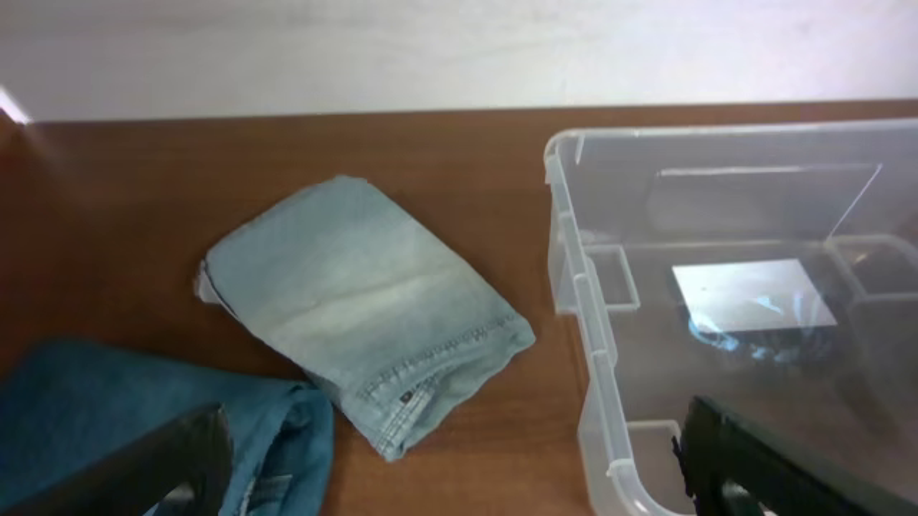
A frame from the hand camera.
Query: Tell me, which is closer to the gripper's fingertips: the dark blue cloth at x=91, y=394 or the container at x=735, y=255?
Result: dark blue cloth
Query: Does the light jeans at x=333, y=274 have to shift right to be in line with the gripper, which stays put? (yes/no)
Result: Yes.
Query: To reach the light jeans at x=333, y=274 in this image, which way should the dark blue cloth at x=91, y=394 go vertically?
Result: up
